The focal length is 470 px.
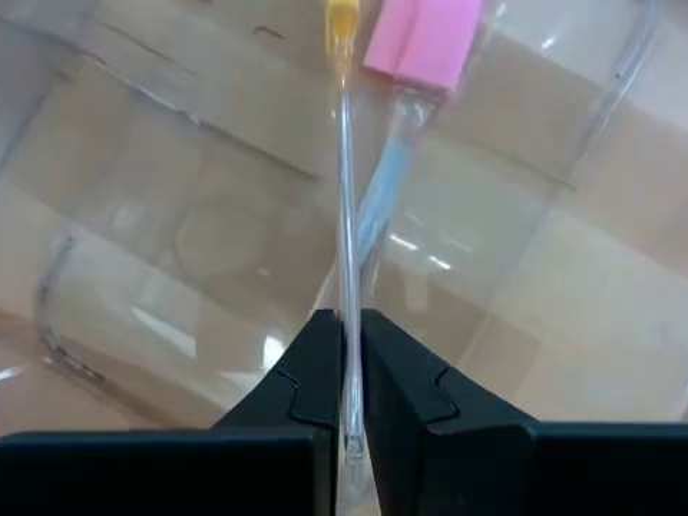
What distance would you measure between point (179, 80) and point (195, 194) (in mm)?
42

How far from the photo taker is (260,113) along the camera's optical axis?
0.542 ft

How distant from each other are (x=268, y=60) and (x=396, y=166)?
0.060 m

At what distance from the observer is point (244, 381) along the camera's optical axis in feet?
0.548

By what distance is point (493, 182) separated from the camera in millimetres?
166

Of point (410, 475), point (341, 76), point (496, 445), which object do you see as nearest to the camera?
point (496, 445)

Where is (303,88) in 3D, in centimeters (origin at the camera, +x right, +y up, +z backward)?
(-1.5, 6.1, -16.5)

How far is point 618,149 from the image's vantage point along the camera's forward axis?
16.7 centimetres

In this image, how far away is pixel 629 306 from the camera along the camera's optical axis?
0.168 m

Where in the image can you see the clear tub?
(142, 188)

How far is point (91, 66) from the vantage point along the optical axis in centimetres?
16.4

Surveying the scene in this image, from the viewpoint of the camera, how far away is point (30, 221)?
16.5cm

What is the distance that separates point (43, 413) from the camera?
0.544 feet

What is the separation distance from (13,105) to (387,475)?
0.182 metres

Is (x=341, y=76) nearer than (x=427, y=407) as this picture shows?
No

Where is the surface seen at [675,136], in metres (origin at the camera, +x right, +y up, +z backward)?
(0.114, 0.042, -0.167)

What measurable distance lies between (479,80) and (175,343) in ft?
0.468
